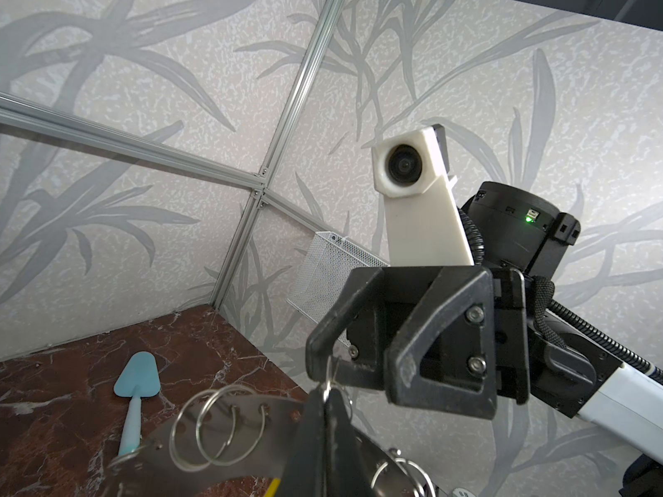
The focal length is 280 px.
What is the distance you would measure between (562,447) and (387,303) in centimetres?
66.9

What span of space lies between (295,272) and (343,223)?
0.640 ft

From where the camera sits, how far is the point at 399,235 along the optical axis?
0.176 meters

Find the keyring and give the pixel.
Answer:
(262, 431)

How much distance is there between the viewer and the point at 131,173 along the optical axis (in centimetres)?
50.8

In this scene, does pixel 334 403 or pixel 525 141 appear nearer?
pixel 334 403

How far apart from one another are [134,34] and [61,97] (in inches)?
5.40

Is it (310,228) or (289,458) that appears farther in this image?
(310,228)

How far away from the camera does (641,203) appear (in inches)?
20.17

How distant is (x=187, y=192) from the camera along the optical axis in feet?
2.058

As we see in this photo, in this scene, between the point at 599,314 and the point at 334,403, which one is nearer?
the point at 334,403

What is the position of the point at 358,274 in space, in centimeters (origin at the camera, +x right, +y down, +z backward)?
(1.6, 1.4, -16.8)

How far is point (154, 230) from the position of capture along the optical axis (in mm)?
604

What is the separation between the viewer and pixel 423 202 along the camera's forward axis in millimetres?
163

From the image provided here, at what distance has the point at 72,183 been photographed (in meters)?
0.440

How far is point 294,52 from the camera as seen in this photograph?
2.272 ft

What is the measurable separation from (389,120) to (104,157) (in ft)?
1.917

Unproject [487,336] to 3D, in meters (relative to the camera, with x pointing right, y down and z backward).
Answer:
(0.075, 0.040, -0.137)
